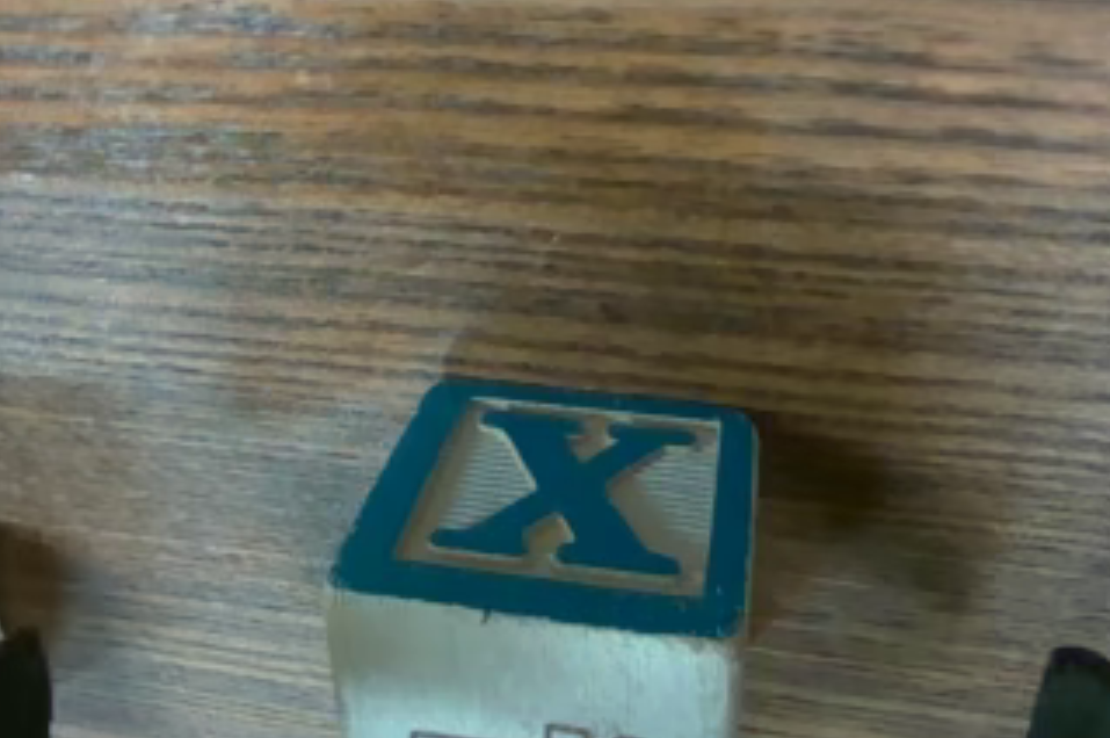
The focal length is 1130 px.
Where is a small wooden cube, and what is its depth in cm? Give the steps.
Location: (537, 603)
Edge pixels: (331, 630), (736, 663)
Size in the image = √((736 − 331)² + (663 − 630)²) = 406 px
Actual size ≈ 2.9 cm
Distance = focal length × actual size / size in the image = 1130 × 2.9 / 406 = 8.1 cm
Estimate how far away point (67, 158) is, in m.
0.102
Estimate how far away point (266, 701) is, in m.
0.130
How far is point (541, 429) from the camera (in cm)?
9.6
